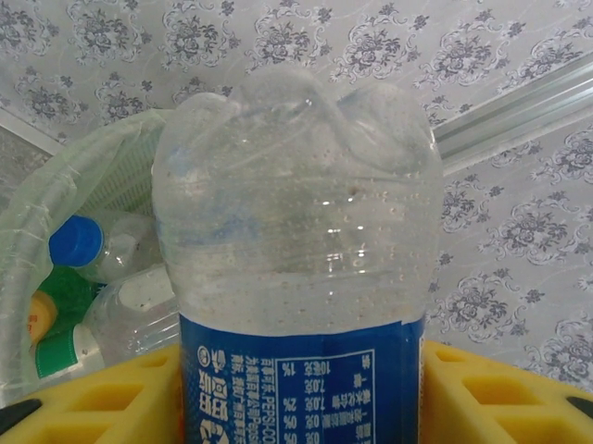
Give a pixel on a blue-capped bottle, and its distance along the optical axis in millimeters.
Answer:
[76,242], 208 millimeters

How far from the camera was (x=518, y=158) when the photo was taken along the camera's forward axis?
37.1 centimetres

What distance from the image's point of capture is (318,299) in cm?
6.5

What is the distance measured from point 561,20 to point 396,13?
0.481ft

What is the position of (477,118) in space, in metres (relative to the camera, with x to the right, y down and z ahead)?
(0.194, -0.112, 0.388)

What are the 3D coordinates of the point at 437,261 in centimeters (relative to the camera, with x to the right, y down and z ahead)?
(14.6, 4.1, 37.7)

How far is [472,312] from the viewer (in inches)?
13.02

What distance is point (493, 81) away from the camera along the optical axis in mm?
367

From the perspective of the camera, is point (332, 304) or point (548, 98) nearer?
point (332, 304)

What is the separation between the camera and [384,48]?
0.345 metres

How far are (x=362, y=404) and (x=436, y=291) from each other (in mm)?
329

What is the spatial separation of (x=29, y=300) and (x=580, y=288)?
14.10 inches

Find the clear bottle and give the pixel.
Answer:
(296,231)

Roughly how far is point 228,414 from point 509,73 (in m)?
0.415

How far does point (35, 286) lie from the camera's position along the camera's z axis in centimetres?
12.9

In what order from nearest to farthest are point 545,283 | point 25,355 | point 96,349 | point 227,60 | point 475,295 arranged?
point 25,355
point 96,349
point 545,283
point 475,295
point 227,60

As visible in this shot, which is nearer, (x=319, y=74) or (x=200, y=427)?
(x=200, y=427)

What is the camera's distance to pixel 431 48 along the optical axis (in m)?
0.343

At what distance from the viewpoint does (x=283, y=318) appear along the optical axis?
0.063m
